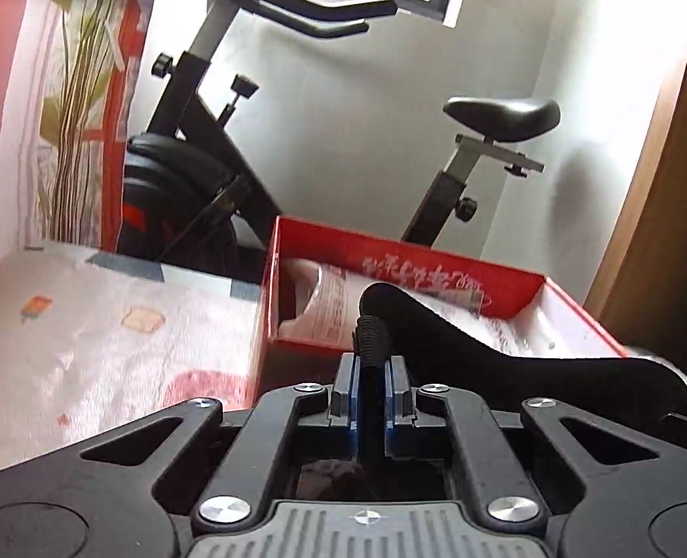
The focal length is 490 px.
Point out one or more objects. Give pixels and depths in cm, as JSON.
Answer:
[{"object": "printed white tablecloth", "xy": [50, 346], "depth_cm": 38.1}, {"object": "exercise bike", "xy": [221, 175], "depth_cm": 93.8}, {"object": "open red strawberry box", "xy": [443, 267], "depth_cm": 50.1}, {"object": "black soft eye mask", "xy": [509, 365], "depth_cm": 18.9}]

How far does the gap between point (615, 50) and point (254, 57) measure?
0.847 meters

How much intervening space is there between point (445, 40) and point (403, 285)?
35.39 inches

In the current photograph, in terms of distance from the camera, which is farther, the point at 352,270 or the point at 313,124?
the point at 313,124

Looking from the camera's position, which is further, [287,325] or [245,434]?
[287,325]

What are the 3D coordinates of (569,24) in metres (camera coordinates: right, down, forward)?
(0.569, -0.640, 1.025)

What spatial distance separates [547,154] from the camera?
107.4 centimetres

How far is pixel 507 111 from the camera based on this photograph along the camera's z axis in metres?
0.885

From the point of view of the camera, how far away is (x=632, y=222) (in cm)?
72.0

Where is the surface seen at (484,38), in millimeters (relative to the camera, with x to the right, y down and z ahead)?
(365, -623, 1131)

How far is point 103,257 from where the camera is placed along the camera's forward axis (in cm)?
57.0

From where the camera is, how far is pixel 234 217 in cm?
101.9

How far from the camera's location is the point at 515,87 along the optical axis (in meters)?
1.180

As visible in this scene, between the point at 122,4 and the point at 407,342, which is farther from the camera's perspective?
the point at 122,4

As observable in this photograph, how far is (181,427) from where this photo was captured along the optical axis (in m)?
0.085

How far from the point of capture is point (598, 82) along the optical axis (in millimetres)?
884

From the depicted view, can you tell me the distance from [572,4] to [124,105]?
1.079 meters

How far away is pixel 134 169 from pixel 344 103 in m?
0.546
